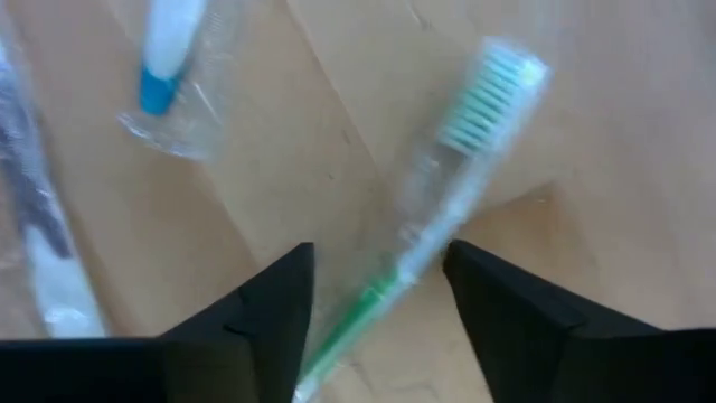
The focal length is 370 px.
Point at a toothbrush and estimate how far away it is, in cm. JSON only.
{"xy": [162, 52], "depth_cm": 9.7}
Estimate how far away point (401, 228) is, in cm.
10.2
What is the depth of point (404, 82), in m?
0.097
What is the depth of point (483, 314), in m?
0.088
